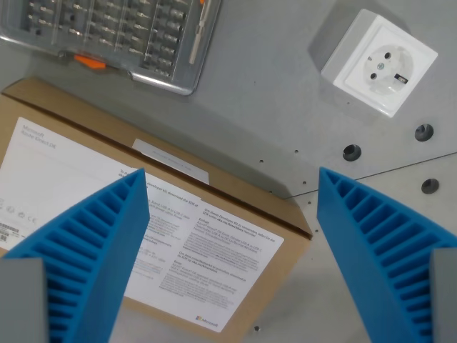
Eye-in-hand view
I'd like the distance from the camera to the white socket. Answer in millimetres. 358 millimeters
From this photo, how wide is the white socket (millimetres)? 73 millimeters
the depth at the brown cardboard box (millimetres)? 353 millimeters
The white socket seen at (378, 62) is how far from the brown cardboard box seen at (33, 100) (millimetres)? 283 millimeters
